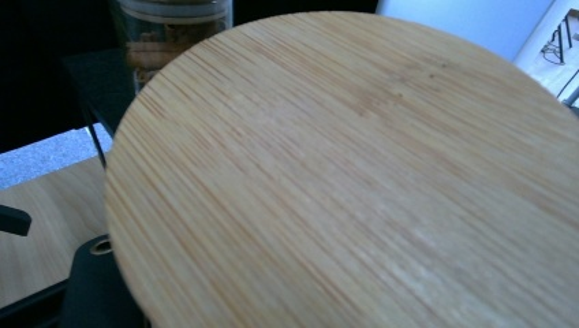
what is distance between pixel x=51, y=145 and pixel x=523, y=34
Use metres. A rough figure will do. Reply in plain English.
Close to 2.1 metres.

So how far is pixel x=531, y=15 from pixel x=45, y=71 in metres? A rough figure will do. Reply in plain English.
1.8 metres

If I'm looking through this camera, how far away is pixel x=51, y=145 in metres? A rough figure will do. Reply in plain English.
Close to 1.2 metres.

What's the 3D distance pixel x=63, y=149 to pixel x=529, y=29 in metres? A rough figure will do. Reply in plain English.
Straight line: 2.0 metres.

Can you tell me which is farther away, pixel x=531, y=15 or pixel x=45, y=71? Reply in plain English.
My answer is pixel x=531, y=15.

